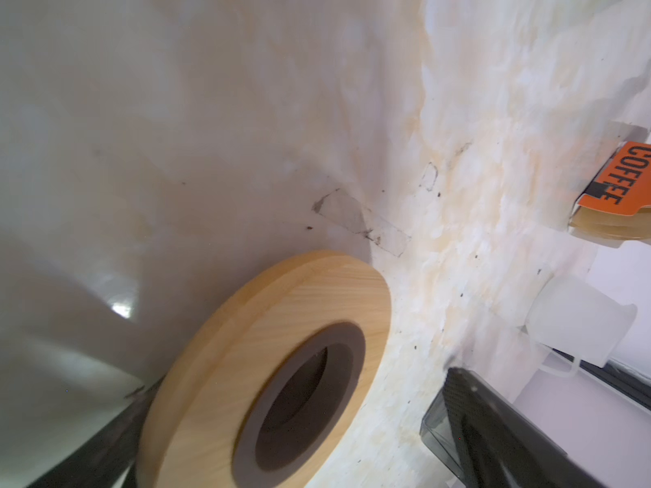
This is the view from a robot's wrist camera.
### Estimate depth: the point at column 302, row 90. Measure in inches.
~3.2 inches.

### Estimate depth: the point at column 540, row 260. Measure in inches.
~13.1 inches.

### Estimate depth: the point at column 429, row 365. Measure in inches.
~9.6 inches.

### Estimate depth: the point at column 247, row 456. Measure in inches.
~3.2 inches.

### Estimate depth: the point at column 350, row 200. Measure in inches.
~4.4 inches.

